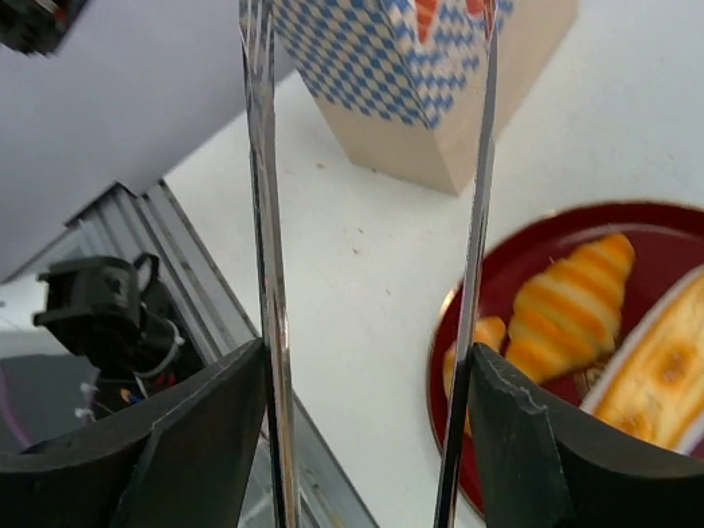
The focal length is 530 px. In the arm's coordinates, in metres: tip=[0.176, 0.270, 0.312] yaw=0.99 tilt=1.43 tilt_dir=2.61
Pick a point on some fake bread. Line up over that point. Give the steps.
Fake bread: pixel (679, 372)
Going straight down, the gripper lands at: (511, 512)
Offset right in the image ~ 0.128 m
Offset up in the image ~ 0.075 m
Image right, in the arm's axes = (cos(yaw), sin(yaw)) = (cos(0.99), sin(0.99)) = (0.549, 0.836)
Image up, in the arm's axes = (-sin(yaw), cos(yaw)) = (-0.836, 0.549)
Move = offset right * image right + offset up * image up = 0.128 * (0.549, 0.836) + 0.075 * (-0.836, 0.549) = (0.008, 0.148) m
New position = tip + move = (0.176, 0.270) + (0.008, 0.148) = (0.184, 0.418) m
Length of the move = sqrt(0.008**2 + 0.148**2) = 0.148 m
Lined up to begin with (within 0.02 m)? 0.148 >= 0.02, so no
